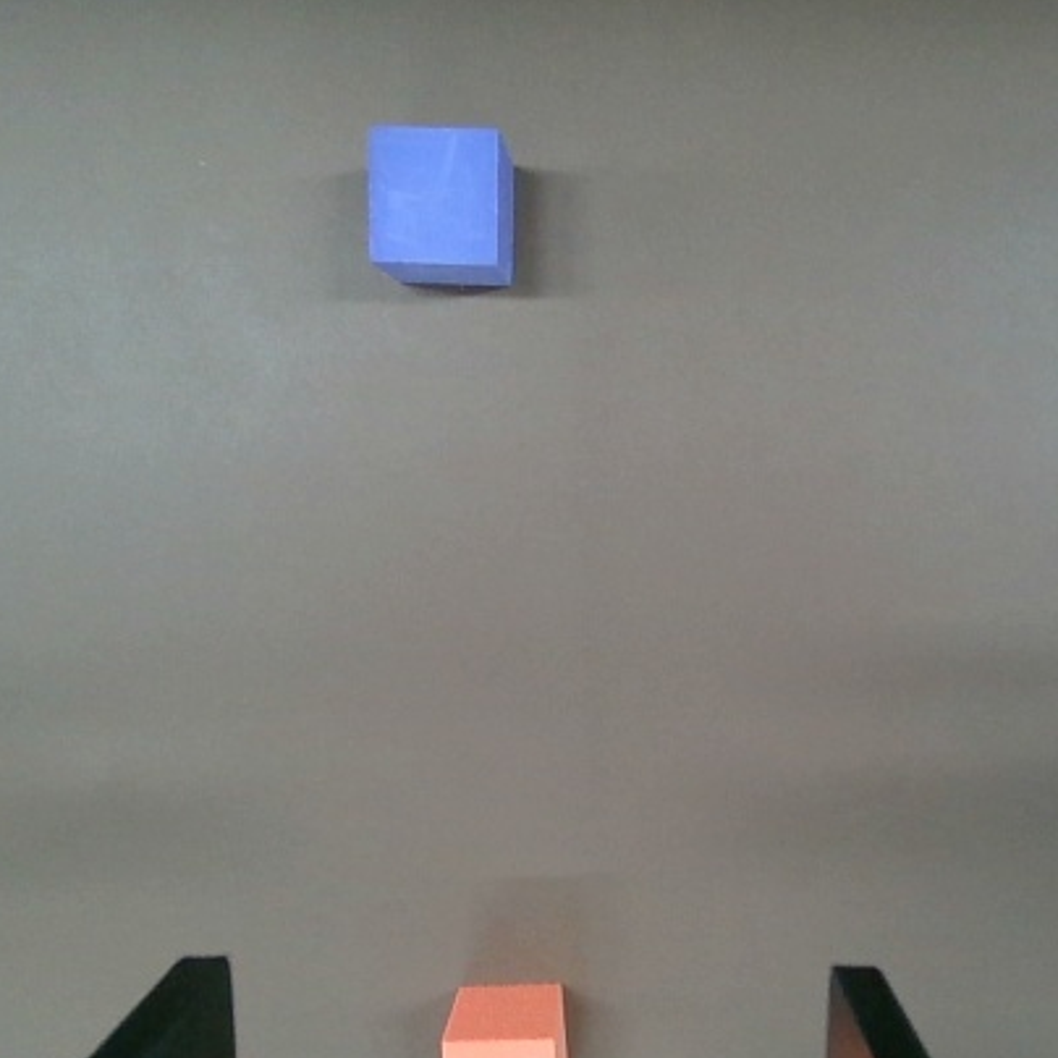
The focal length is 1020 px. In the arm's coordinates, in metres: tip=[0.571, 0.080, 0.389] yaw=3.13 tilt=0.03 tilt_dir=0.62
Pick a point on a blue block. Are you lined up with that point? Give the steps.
Blue block: pixel (438, 179)
Going straight down, the gripper lands at: (599, 626)
Gap right in the image ≈ -0.067 m
Gap up in the image ≈ 0.215 m
Image right, in the arm's axes = (cos(yaw), sin(yaw)) = (cos(3.13), sin(3.13)) = (-1.000, 0.012)
Image up, in the arm's axes = (-sin(yaw), cos(yaw)) = (-0.012, -1.000)
Move = gap right * image right + gap up * image up = -0.067 * (-1.000, 0.012) + 0.215 * (-0.012, -1.000) = (0.064, -0.216) m
New position = tip + move = (0.571, 0.080) + (0.064, -0.216) = (0.635, -0.136) m
Distance to move = sqrt(0.064^2 + (-0.216)^2) = 0.225 m
Lined up (within 0.02 m)? 0.225 >= 0.02, so no
